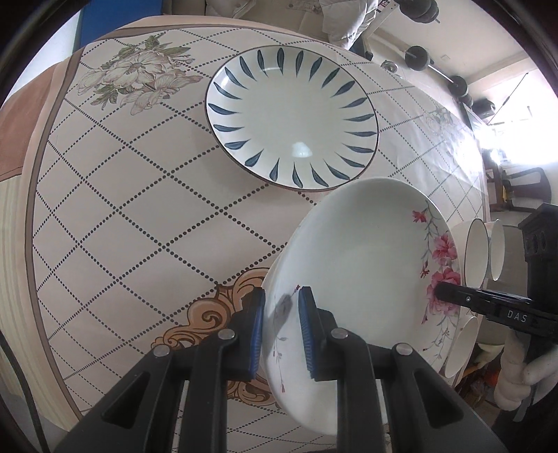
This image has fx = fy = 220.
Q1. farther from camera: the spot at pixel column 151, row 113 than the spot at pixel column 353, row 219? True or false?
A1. True

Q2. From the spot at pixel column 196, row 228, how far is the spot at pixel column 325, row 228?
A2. Approximately 116 millimetres

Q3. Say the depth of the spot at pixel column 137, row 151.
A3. Approximately 165 millimetres

